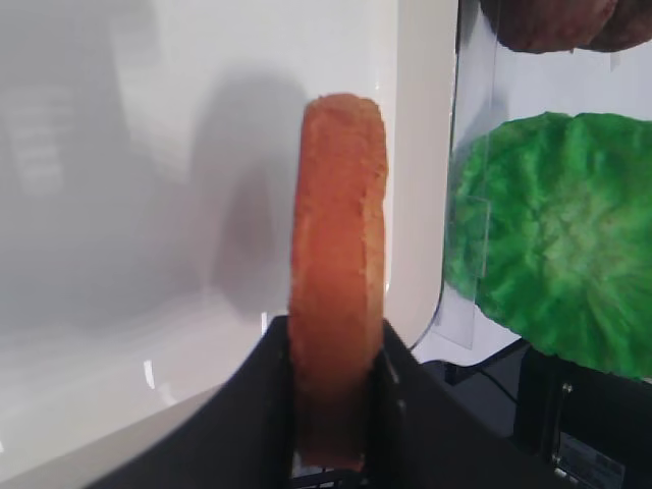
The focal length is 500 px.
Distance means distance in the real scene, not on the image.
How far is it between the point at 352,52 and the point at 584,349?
6.92 inches

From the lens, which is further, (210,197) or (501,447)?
(210,197)

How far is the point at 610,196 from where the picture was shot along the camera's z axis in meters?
0.217

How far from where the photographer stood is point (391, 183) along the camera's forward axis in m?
0.232

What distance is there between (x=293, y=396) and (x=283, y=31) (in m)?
0.130

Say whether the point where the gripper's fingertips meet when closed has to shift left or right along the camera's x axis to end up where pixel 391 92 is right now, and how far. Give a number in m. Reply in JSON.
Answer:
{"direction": "right", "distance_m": 0.027}

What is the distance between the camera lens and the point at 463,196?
0.251 metres

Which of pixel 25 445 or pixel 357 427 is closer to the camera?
pixel 357 427

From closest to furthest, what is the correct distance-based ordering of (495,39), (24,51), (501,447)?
(501,447)
(24,51)
(495,39)

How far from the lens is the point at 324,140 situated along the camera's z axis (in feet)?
0.322

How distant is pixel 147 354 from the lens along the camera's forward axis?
0.578ft

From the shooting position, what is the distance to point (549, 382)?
1.304ft

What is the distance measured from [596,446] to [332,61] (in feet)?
1.211

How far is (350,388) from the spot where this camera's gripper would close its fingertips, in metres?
0.028

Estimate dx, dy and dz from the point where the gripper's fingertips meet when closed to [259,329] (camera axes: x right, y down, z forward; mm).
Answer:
(-29, 16, 83)

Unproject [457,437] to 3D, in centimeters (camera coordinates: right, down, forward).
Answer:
(1.8, 3.0, 7.0)

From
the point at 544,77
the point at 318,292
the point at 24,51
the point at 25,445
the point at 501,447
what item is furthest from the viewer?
the point at 544,77

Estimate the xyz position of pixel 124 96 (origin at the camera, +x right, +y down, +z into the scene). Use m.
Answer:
(-0.061, -0.038, 0.151)

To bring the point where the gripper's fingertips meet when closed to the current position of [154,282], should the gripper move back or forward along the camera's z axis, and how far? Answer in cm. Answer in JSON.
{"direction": "forward", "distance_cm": 5.0}

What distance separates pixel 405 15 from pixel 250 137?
0.279 ft

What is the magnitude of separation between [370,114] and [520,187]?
0.162 meters

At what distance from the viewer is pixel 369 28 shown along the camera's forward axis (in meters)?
0.200

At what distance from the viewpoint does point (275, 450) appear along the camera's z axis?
77 mm

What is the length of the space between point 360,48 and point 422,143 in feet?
0.159

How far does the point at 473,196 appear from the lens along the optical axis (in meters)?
0.251

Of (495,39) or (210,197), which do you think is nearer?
(210,197)

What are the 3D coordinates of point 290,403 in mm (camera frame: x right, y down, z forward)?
(-7, 35, 95)
